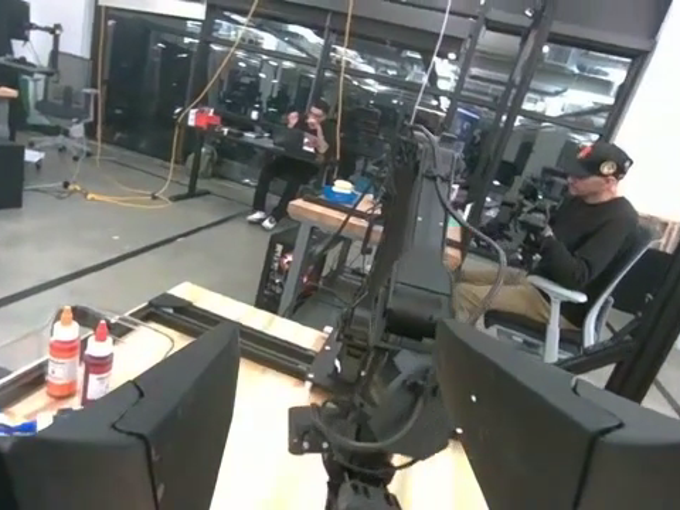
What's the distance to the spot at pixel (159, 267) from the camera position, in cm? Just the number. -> 313.4
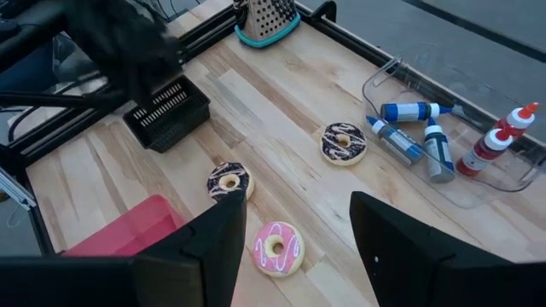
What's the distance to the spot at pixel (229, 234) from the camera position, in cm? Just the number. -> 7.8
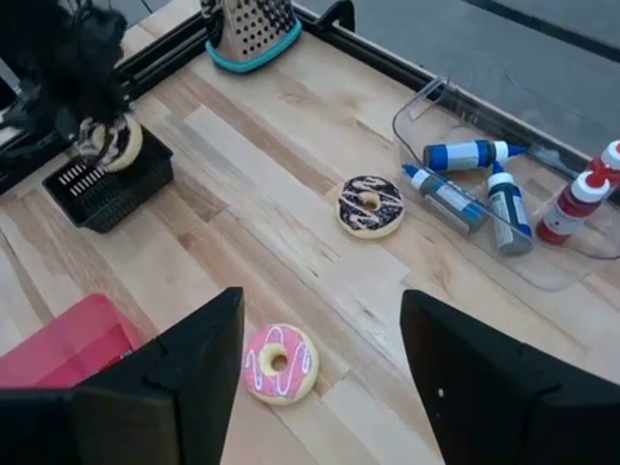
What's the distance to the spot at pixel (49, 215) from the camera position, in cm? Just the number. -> 59.4
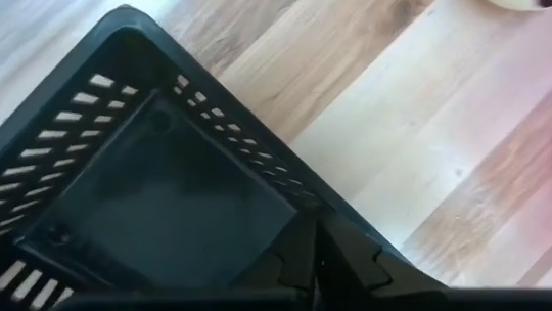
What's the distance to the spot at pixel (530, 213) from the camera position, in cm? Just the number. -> 20.1
